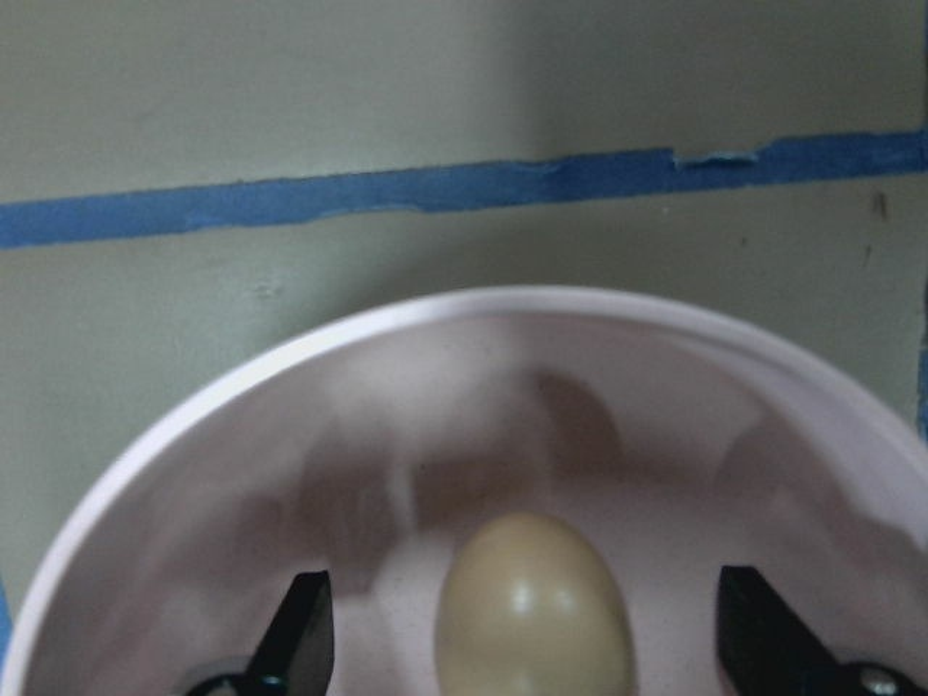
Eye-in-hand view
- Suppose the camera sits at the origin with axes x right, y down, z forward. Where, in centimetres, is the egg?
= (1.5, 5.5, 15.2)
